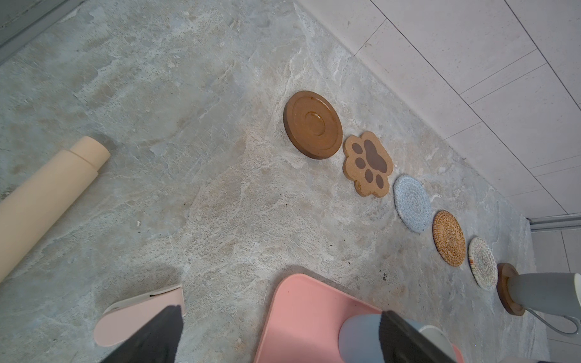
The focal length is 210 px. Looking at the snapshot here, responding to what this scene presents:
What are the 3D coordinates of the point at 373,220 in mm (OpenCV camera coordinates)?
(140, 64, 367)

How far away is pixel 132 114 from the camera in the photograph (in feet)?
0.771

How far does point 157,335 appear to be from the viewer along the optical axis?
0.070 m

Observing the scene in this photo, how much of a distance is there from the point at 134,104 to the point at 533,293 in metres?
0.810

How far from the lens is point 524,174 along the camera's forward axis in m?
0.624

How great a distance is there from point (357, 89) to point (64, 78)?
1.451 ft

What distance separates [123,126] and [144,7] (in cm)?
16.2

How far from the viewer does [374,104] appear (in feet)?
1.517

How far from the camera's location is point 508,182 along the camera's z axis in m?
0.659

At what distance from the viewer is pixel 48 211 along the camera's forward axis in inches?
6.50

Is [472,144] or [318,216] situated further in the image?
[472,144]

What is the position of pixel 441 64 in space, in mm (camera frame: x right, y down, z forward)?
(320, -231, 475)

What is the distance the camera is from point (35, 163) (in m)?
0.185

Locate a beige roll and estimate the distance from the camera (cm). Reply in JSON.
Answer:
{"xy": [34, 208], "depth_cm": 15.9}

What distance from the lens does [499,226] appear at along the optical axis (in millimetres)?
598

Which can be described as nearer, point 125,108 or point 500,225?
point 125,108

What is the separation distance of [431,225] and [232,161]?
417 mm
